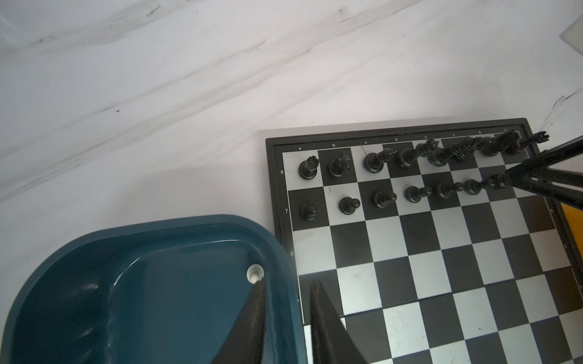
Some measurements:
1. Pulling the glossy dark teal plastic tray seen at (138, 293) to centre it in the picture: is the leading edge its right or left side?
Right.
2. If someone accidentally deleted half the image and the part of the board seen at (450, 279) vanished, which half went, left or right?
Right.
